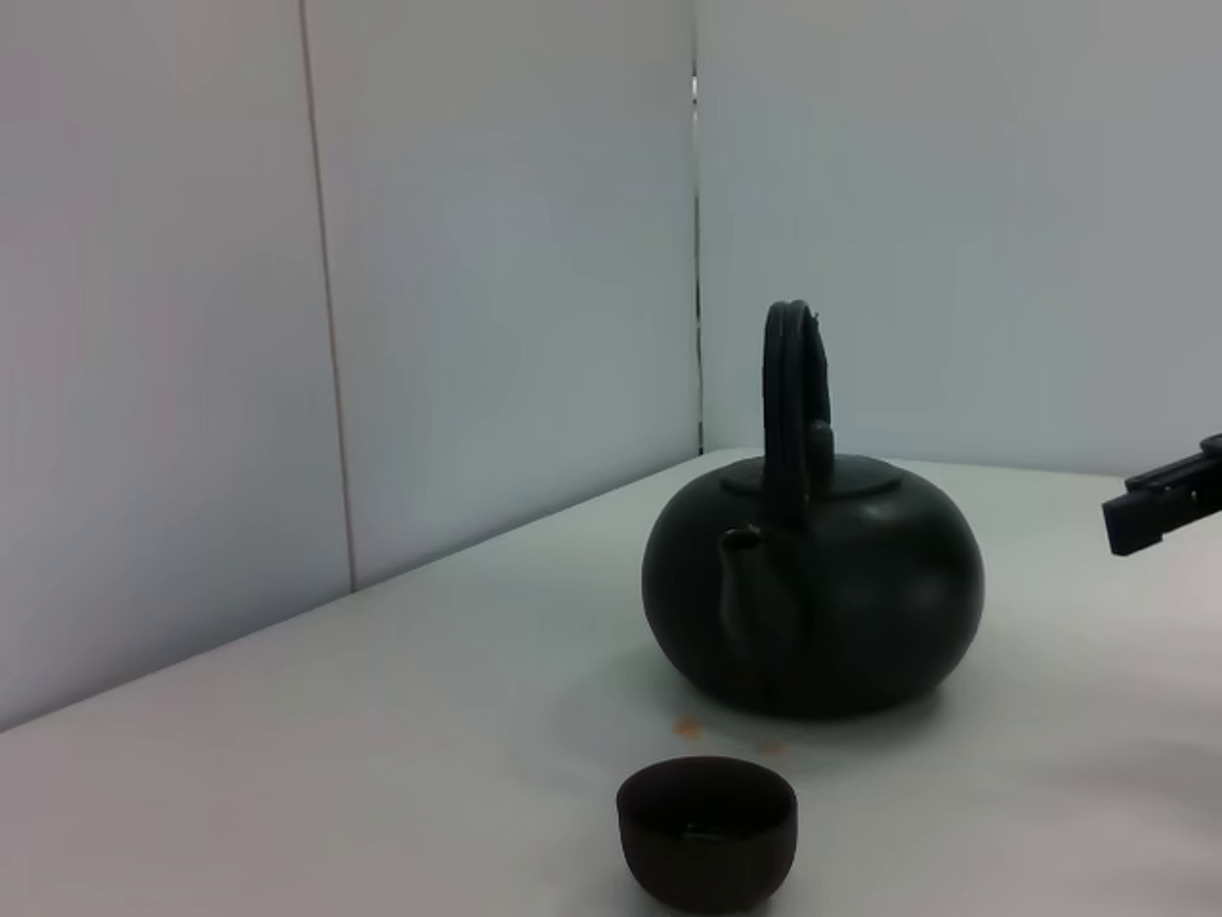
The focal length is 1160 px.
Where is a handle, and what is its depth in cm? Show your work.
Location: (799, 447)
Edges: (797, 522), (800, 302)
Span in the image = sqrt((800 - 797)**2 + (522 - 302)**2) = 220 px
Real span ~ 8.4 cm
Distance from the camera = focal length * real span / span in the image = 1160 * 8.4 / 220 = 44.3 cm
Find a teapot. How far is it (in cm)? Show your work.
Location: (812, 577)
Edges: (659, 642), (894, 466)
Span in the image = sqrt((894 - 659)**2 + (642 - 466)**2) = 294 px
Real span ~ 11.5 cm
Distance from the camera = focal length * real span / span in the image = 1160 * 11.5 / 294 = 45.4 cm
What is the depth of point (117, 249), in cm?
50.6
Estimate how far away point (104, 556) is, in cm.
51.8
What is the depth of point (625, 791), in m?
0.338
